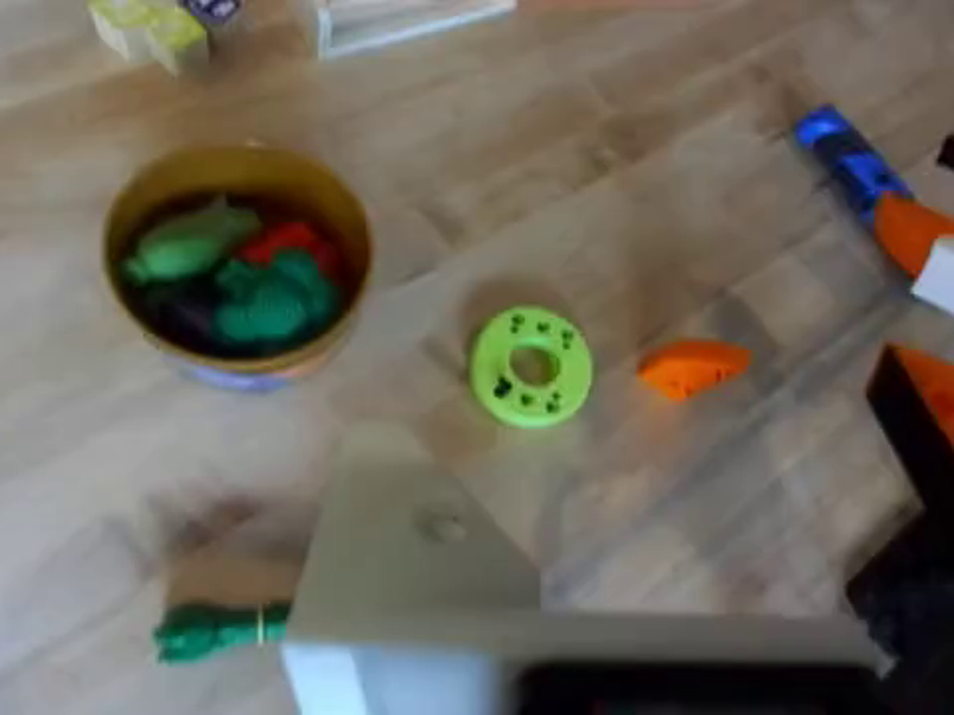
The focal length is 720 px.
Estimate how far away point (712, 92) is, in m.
0.686
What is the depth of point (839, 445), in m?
0.600
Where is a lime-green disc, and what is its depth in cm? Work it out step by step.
Pixel: (525, 404)
Opposite edges: (530, 306), (530, 426)
Size in pixels = 426 - 306 = 120 px
Real size ~ 8.7 cm
Distance = focal length * real size / size in pixels = 720 * 8.7 / 120 = 52.2 cm
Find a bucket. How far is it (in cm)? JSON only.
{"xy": [255, 175], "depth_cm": 44.5}
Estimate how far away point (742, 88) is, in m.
0.700
